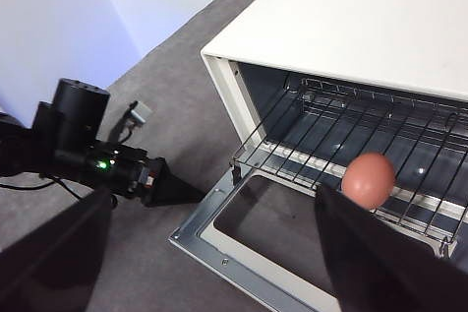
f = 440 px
Prompt: Sideways adjustment for the oven seen at (401, 15)?
Response: right 17.5 cm

Prompt: how far in front of the tool tip is the oven seen at (401, 15), along the approach
Response: ~30.5 cm

